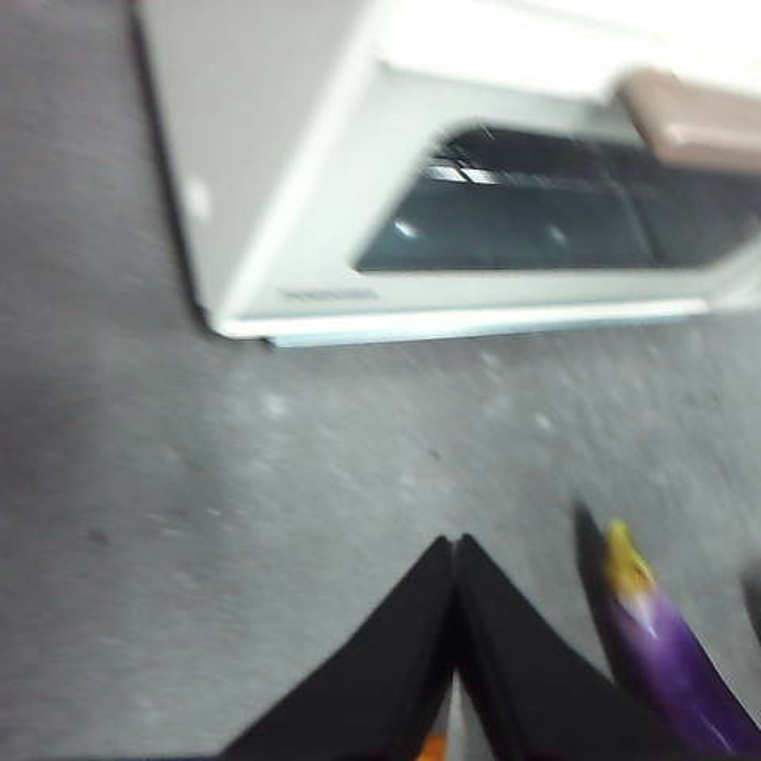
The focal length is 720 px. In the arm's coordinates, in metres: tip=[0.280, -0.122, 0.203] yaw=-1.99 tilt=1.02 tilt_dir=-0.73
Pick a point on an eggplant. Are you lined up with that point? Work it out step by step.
Eggplant: pixel (666, 650)
Spot straight below the gripper: (237, 716)
Gap right in the picture: about 0.192 m
Gap up in the picture: about 0.039 m
Picture right, in the arm's axes = (cos(yaw), sin(yaw)) = (cos(-1.99), sin(-1.99)) = (-0.407, -0.913)
Picture up, in the arm's axes = (-sin(yaw), cos(yaw)) = (0.913, -0.407)
Move = gap right * picture right + gap up * picture up = 0.192 * (-0.407, -0.913) + 0.039 * (0.913, -0.407) = (-0.043, -0.191) m
Target = tip + move = (0.280, -0.122) + (-0.043, -0.191) = (0.237, -0.313) m
Length of the move = sqrt((-0.043)^2 + (-0.191)^2) = 0.196 m
Lined up (within 0.02 m)? 0.196 >= 0.02, so no
